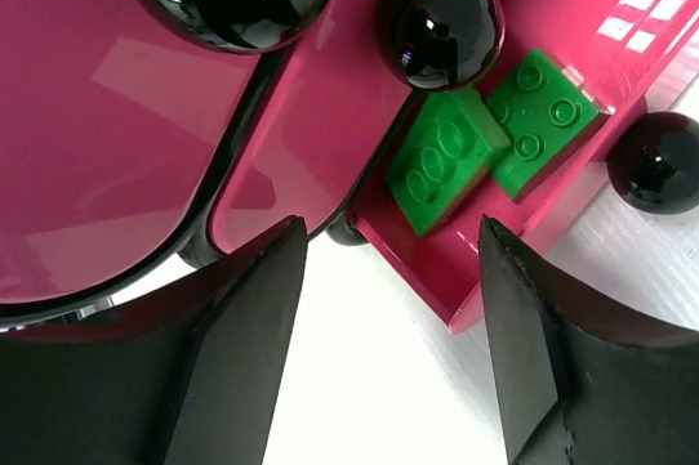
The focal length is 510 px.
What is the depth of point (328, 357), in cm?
27.0
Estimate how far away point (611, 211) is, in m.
0.188
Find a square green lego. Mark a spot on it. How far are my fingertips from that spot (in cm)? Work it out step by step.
Where the fingertips would meet: pixel (391, 230), depth ≈ 14.9 cm
Square green lego: pixel (454, 143), depth ≈ 18.3 cm
Ahead = object depth − fingertip depth = 18.3 − 14.9 = 3.4 cm
Right of the fingertips ≈ 2.1 cm
Down from the fingertips ≈ -2.8 cm
Total distance = √(ahead² + right² + down²) = √(3.4² + 2.1² + (-2.8)²) = 4.9 cm
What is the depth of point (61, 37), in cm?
7.6
